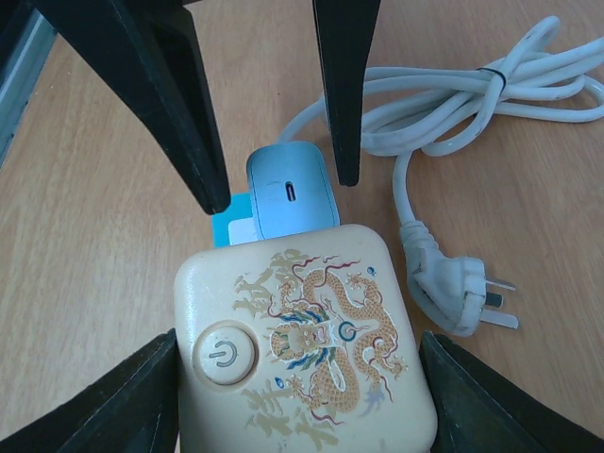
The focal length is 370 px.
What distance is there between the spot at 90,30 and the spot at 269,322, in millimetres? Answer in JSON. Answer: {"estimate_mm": 82}
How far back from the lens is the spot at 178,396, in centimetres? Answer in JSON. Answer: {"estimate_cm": 8.3}
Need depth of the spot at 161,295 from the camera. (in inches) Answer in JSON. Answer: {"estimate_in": 7.3}
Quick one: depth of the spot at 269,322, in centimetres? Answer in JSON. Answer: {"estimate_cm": 8.6}
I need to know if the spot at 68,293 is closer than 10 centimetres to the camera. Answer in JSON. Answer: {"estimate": false}
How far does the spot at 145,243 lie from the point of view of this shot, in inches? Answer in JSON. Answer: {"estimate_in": 7.8}
